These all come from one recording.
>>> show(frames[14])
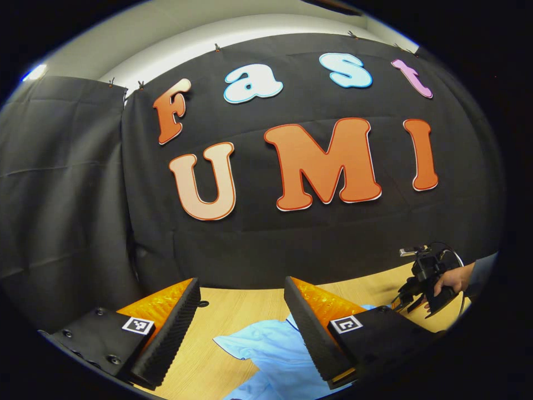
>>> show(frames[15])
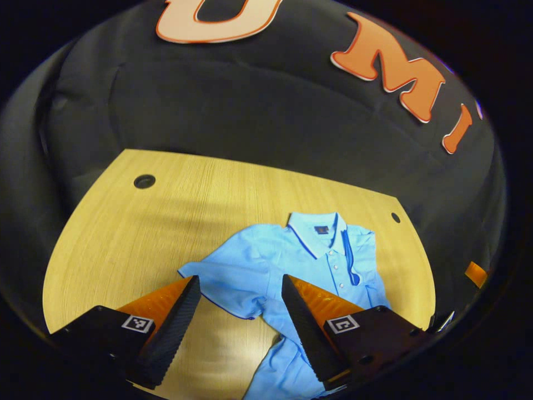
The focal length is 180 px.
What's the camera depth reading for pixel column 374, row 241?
~40.9 centimetres.

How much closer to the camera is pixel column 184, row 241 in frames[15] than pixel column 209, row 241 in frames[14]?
39.6 centimetres.

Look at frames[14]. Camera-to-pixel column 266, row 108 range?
~57.6 centimetres.

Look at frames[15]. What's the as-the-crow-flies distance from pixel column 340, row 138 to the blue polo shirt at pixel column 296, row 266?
~39.0 centimetres.

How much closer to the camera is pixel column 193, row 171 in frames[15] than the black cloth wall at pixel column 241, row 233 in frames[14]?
22.4 centimetres.

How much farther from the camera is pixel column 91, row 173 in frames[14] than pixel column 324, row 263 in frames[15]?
15.3 centimetres.

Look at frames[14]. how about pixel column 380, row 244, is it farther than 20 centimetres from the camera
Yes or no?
Yes.

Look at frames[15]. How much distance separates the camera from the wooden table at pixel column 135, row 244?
~25.5 centimetres.

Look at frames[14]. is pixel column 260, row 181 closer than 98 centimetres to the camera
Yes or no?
Yes.

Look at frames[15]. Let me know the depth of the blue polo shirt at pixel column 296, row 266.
~31.4 centimetres.

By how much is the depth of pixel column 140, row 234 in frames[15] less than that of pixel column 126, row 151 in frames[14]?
38.4 centimetres.

